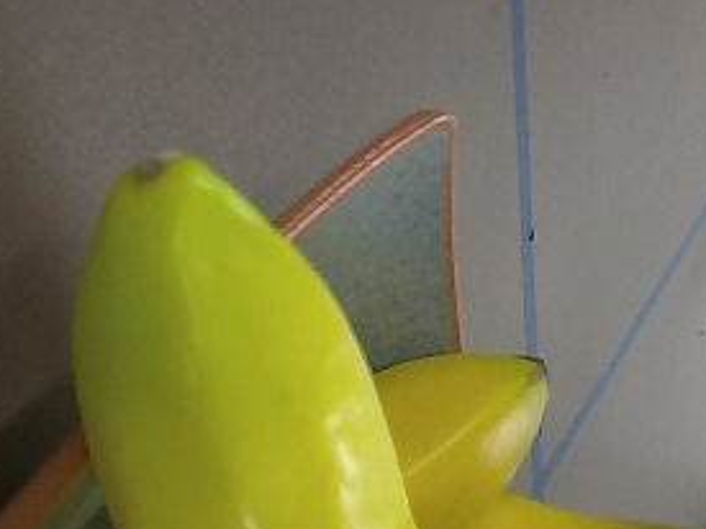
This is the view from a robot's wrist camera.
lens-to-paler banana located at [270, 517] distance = 5.9 in
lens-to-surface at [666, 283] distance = 26.2 in
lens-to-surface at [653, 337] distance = 26.2 in
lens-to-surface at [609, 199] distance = 21.6 in
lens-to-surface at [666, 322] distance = 26.8 in
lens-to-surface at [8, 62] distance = 8.6 in
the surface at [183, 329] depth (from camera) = 5.7 in
